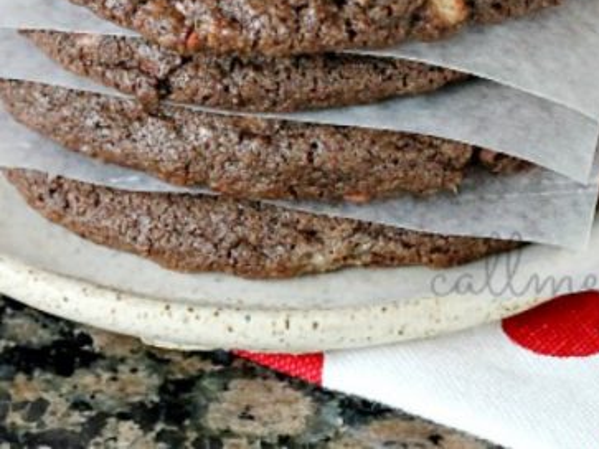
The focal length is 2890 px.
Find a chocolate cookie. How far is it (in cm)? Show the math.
Pixel: (233, 233)
Endpoints: (5, 174), (505, 248)
Span in pixels = sqrt((505 - 5)^2 + (248 - 174)^2) = 505 px
True span ≈ 7.8 cm
Depth = focal length * true span / span in pixels = 2890 * 7.8 / 505 = 44.6 cm
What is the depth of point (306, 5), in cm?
42.2
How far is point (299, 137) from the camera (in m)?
0.44
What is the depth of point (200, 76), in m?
0.43
